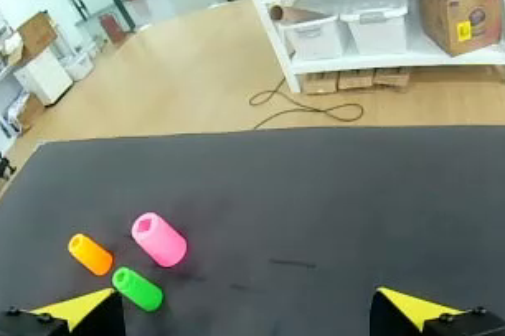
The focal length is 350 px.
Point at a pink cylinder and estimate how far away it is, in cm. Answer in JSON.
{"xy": [151, 229], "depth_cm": 33.9}
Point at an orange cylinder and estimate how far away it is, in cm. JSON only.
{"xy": [84, 249], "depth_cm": 37.1}
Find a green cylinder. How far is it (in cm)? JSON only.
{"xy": [139, 290], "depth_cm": 31.6}
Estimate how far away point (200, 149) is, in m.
0.493
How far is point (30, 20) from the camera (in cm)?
345.0
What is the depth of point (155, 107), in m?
2.286
